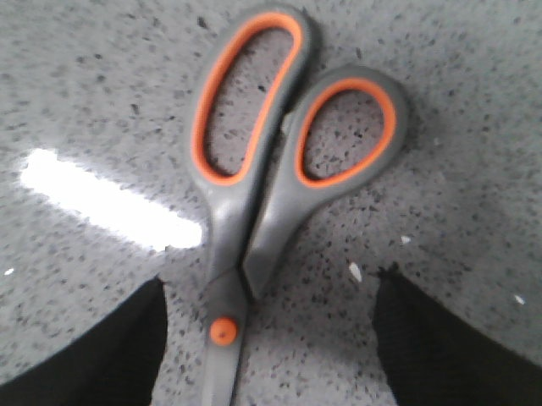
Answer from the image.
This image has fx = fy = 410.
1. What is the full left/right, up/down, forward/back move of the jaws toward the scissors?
8mm left, 5mm up and 41mm forward, relative to the hand.
